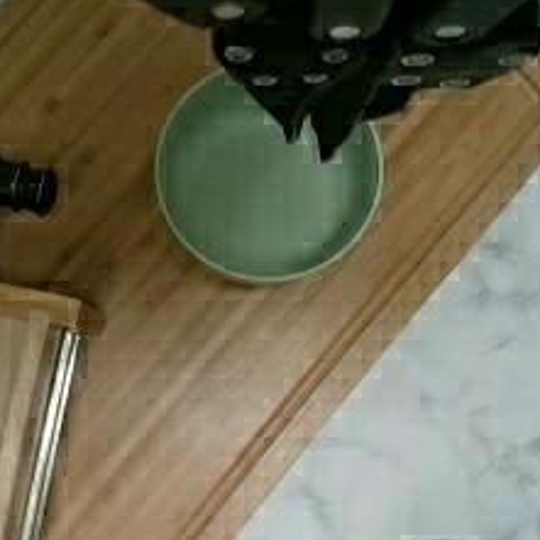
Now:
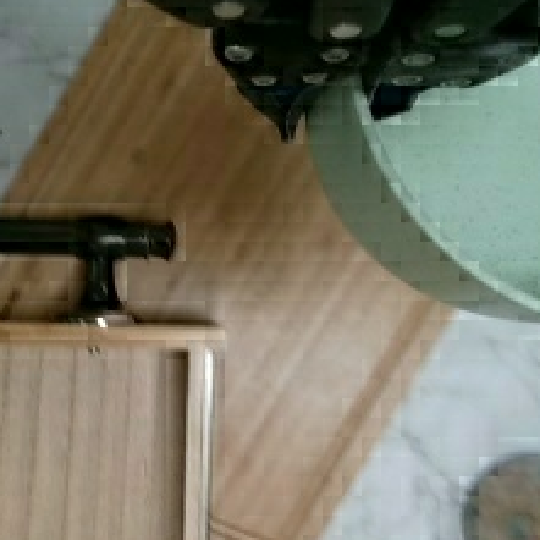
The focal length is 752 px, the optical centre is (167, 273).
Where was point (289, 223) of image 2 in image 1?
[211, 215]
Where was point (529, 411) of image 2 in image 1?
[459, 490]
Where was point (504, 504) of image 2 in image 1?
out of view
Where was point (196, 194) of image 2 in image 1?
[111, 163]
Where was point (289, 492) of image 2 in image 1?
[153, 533]
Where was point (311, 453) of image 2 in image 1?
[188, 490]
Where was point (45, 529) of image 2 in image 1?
out of view
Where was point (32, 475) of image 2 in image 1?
out of view
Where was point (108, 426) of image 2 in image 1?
out of view
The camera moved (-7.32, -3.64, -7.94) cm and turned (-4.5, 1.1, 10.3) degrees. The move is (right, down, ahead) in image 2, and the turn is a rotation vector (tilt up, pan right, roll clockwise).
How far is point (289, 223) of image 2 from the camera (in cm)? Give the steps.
Match in image 1: (211, 215)
Lens distortion: small
With the camera's turn undone = (211, 215) rotated by (4.5, -1.1, -10.3) degrees = (180, 150)
Parallax in x = 180 − 289 = -109 px
Pixels from centre = 180 − 167 = 13 px
Depth = (focal length × move right − pixels from centre × move ahead) ÷ parallax = (752 × (-7.32) − 13 × (-7.94)) ÷ (-109) = (-5504.64 − (-103.22)) ÷ (-109) = -5401.42 ÷ (-109) = 49.6 cm
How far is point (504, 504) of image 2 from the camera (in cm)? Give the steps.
Match in image 1: out of view, so can't triangulate
Estimated depth ≈ 47.1 cm
